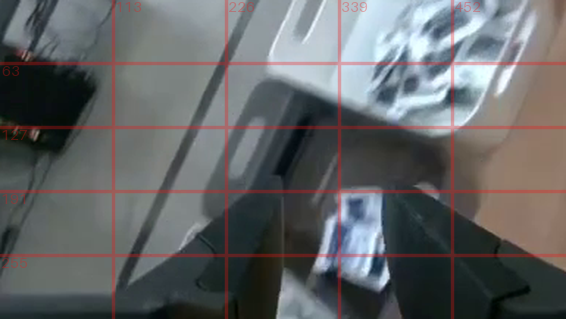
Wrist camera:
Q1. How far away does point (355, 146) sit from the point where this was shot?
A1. 42.8 cm

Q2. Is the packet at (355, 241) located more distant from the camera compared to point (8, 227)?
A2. no

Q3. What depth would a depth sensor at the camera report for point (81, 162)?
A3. 255.0 cm

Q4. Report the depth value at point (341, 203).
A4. 40.1 cm

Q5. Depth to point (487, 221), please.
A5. 34.1 cm

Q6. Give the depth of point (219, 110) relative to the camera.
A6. 192.1 cm

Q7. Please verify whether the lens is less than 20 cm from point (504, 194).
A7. no

